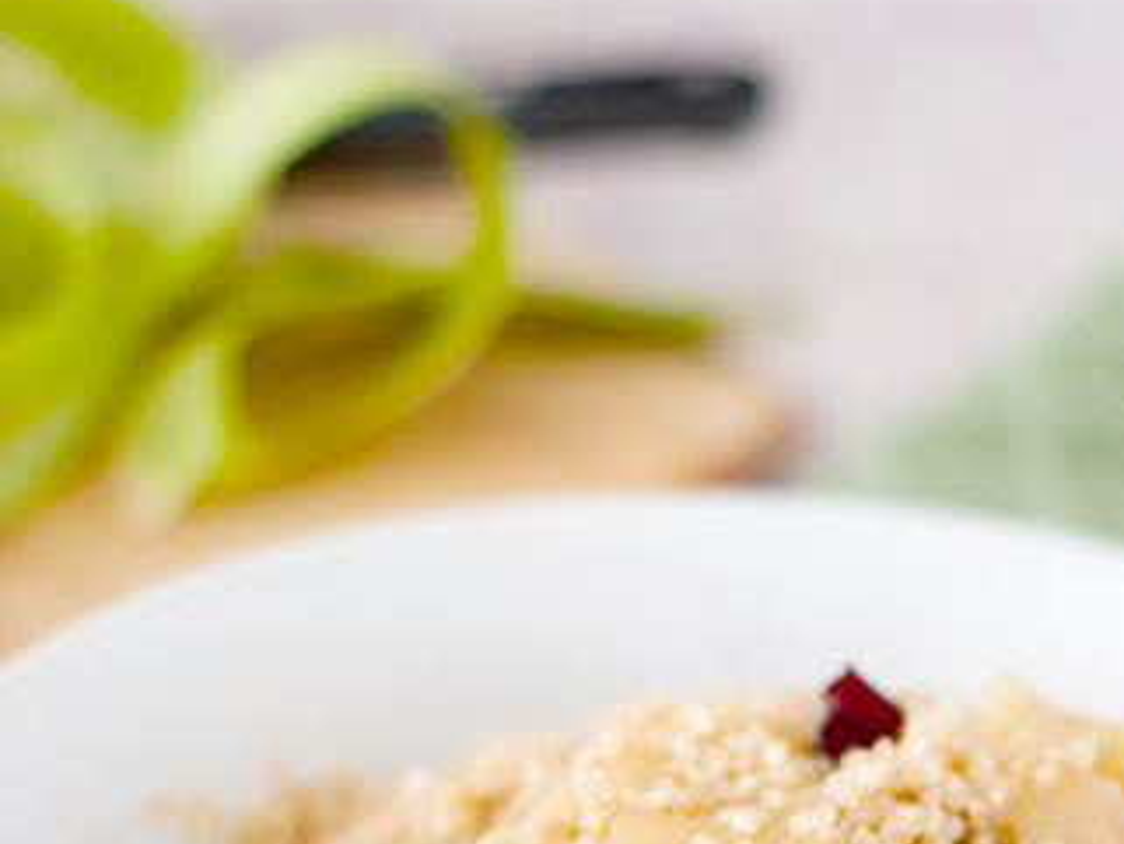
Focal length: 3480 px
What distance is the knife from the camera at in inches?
23.1 inches

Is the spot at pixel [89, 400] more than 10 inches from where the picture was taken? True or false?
True

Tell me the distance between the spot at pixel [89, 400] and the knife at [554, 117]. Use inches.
3.8 inches

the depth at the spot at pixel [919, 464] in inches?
22.5 inches

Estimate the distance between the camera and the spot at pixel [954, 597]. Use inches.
17.4 inches

